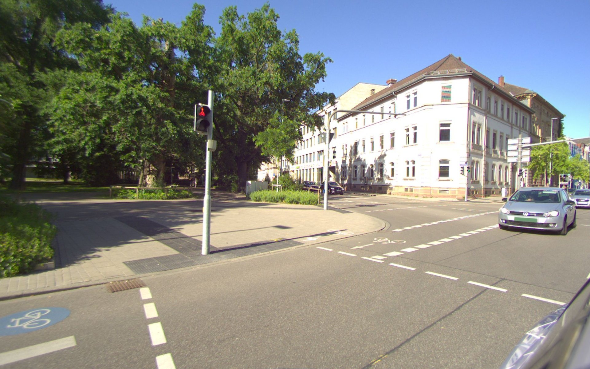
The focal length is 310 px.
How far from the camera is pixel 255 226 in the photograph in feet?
32.2

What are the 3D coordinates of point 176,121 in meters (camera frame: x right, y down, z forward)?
(-9.91, -4.95, 26.44)

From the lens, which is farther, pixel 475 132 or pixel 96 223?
pixel 475 132

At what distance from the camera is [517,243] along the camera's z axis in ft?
25.6

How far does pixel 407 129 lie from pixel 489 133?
30.4 feet

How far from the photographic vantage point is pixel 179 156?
70.0ft

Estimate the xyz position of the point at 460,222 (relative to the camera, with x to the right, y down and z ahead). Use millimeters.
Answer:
(6466, 1533, 11656)

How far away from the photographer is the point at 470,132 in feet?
99.7

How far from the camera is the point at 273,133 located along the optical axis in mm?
21028

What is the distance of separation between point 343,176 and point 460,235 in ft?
141

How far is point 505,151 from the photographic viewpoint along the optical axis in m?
37.5

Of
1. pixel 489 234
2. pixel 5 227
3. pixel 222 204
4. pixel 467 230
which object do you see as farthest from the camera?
pixel 222 204

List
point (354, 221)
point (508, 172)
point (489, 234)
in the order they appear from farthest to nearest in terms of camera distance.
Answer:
point (508, 172)
point (354, 221)
point (489, 234)

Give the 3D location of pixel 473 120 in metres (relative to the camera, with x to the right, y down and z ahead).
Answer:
(18.42, -5.92, 30.78)

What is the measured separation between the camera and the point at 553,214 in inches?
368

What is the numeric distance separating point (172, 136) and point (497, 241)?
1608 cm

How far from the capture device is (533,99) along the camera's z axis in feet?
149

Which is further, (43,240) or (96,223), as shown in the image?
(96,223)

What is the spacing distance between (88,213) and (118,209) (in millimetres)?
1533

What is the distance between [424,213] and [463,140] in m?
19.6

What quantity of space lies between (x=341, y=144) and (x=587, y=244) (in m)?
46.1

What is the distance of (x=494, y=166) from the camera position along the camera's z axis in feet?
117
